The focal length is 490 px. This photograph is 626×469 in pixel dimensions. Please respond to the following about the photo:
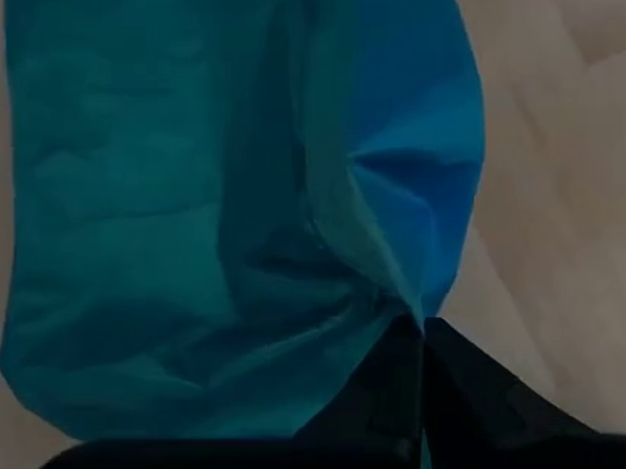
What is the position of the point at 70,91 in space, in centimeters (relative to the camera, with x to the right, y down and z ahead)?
(-8.4, -5.0, 18.4)

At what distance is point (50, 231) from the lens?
0.573ft

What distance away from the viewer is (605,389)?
0.624ft

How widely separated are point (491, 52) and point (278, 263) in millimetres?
132

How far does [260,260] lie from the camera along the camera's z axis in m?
0.169

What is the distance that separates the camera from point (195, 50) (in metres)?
0.187

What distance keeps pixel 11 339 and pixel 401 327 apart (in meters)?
0.136

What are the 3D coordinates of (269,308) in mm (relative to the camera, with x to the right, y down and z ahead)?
(-14, 25, 166)

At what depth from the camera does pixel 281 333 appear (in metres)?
0.164

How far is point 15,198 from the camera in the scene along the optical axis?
0.178 m

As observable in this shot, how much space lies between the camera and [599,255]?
0.198 meters

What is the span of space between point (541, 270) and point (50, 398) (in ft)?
0.606

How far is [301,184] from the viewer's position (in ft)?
0.556

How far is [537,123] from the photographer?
0.669 feet

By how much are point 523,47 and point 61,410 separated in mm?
226

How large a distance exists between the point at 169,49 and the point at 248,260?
83 mm

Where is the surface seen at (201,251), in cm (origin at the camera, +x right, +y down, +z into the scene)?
(-3.7, 0.6, 17.4)

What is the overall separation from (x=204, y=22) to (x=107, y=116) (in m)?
0.049
